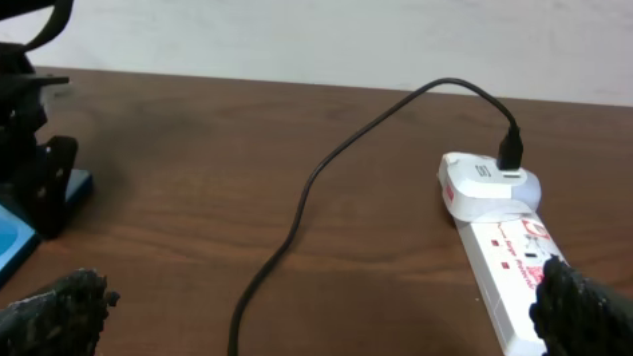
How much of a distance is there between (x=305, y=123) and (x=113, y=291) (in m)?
0.290

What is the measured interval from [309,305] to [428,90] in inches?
16.30

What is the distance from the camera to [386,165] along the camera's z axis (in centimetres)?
45.1

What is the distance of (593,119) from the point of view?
22.24 inches

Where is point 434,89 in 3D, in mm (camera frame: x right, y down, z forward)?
(169, -128, 617)

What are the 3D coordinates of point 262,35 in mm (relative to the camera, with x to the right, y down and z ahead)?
(-72, -194, 578)

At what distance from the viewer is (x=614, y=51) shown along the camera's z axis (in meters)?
0.570

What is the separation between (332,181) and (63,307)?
35.0 centimetres

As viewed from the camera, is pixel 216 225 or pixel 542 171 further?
pixel 542 171

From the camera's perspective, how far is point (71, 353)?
8.1 centimetres

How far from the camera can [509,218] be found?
13.35 inches

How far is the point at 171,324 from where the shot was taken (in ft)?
0.932

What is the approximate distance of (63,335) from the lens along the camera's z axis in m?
0.078

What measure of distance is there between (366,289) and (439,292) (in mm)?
53

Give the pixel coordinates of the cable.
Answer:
[284, 249]

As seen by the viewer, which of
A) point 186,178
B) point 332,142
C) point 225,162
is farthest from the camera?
point 332,142

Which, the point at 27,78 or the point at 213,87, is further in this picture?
the point at 213,87

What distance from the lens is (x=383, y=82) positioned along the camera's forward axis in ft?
2.000
